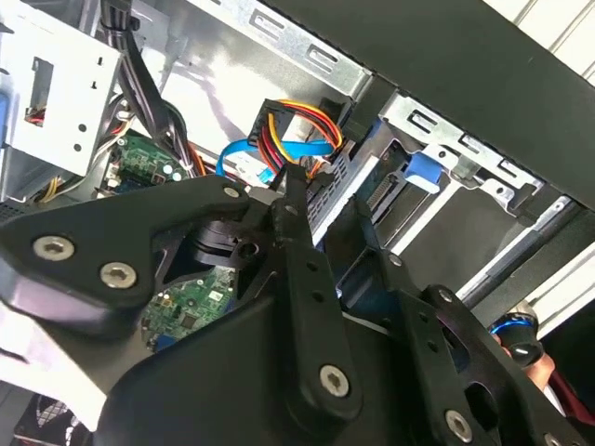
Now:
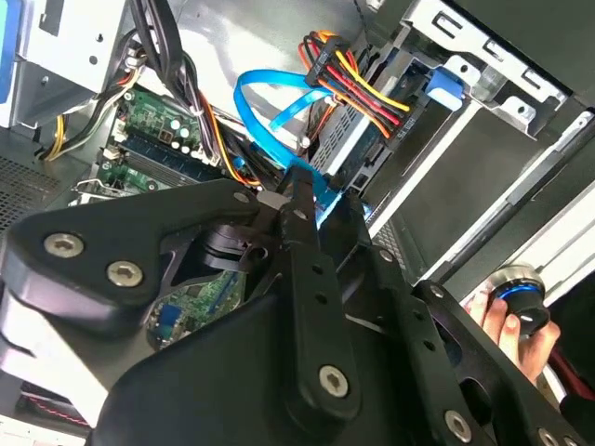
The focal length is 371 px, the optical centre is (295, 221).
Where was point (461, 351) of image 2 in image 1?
on the gripper
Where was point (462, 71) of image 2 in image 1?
[440, 156]
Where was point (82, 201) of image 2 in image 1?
hidden
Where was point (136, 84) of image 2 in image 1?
[129, 129]
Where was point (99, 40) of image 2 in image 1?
[82, 130]
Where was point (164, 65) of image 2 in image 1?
[151, 129]
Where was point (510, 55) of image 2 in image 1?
[486, 148]
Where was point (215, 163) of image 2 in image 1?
hidden
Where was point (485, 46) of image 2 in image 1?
[461, 140]
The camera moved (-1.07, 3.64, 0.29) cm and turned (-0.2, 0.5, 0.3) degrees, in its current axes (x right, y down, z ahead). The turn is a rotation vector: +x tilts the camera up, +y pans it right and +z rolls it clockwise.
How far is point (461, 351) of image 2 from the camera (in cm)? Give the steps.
Match in image 1: it moves with the camera, so can't triangulate
Depth ≈ 10.3 cm
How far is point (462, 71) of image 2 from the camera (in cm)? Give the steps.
Match in image 1: (440, 156)
Lens distortion: small
Without the rotation = (440, 156) rotated by (0.2, -0.5, -0.3) degrees = (436, 154)
Parallax in y = 154 - 71 = 83 px
Pixels from centre = 154 - 221 = -67 px
Depth = (focal length × move down - pixels from centre × move ahead) / parallax = (371 × 3.64 - (-67) × 0.29) / 83 = (1350.44 - (-19.43)) / 83 = 1369.87 / 83 = 16.5 cm
